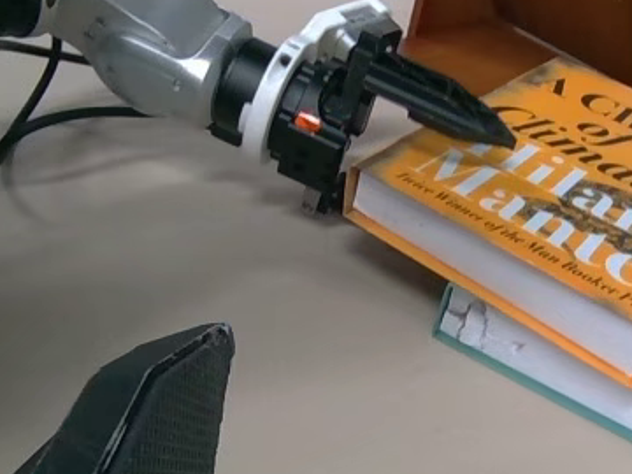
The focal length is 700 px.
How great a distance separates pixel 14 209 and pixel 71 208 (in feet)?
0.084

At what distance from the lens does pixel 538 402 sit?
0.301m

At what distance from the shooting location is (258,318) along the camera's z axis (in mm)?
322

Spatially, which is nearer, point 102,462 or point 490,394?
point 102,462

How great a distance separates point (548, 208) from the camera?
31.4cm

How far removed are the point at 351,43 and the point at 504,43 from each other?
0.302m

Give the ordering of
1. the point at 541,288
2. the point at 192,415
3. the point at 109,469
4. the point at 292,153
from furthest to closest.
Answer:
1. the point at 292,153
2. the point at 541,288
3. the point at 192,415
4. the point at 109,469

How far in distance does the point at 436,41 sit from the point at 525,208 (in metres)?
0.337

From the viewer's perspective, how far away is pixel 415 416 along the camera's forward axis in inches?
11.32

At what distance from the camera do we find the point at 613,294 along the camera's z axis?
0.883ft

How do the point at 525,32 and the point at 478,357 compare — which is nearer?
the point at 478,357

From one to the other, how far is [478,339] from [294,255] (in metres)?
0.105

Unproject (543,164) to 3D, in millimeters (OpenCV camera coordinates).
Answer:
(116, -37, 346)

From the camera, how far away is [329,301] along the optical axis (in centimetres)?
33.8

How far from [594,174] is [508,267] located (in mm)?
92

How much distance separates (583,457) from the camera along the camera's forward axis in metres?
0.280

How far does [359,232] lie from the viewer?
38.3 cm

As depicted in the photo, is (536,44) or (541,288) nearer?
(541,288)

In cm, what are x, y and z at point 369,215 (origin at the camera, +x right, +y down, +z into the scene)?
(2.6, -1.0, 33.0)

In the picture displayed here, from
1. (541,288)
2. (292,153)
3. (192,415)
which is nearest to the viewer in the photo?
(192,415)

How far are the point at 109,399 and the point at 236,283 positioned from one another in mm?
263

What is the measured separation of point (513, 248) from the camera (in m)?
0.285

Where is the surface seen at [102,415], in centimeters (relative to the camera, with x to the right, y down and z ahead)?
(-2.2, 1.8, 7.3)
